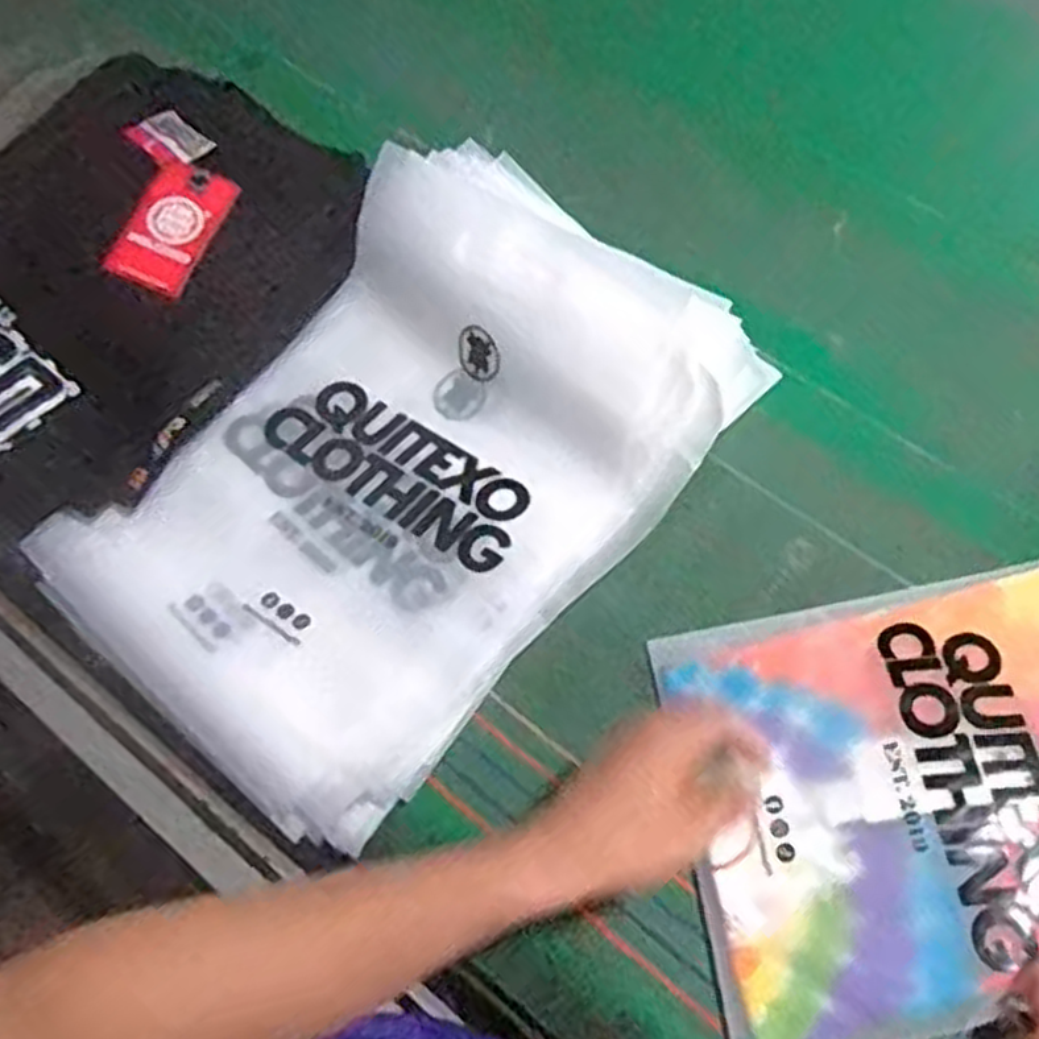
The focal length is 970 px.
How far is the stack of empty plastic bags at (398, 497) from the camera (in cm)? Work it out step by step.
Edge pixels: (665, 272), (211, 765)
Physical size ≈ 42.4 cm
Size in the image = √((665 − 211)² + (765 − 272)²) = 670 px
Distance from the camera = focal length × physical size / size in the image = 970 × 42.4 / 670 = 61.4 cm
